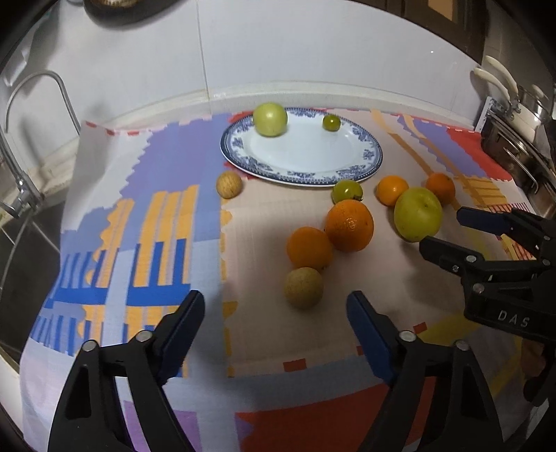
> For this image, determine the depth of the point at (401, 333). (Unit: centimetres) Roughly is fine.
Roughly 7 centimetres.
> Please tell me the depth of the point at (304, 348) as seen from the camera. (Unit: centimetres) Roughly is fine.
The depth is 13 centimetres.
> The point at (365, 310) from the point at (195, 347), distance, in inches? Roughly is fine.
Straight line: 4 inches.
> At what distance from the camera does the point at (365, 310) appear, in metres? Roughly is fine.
It's about 0.09 metres away.
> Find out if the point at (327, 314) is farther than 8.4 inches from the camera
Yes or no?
no
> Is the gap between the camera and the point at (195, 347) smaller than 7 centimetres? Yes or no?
no
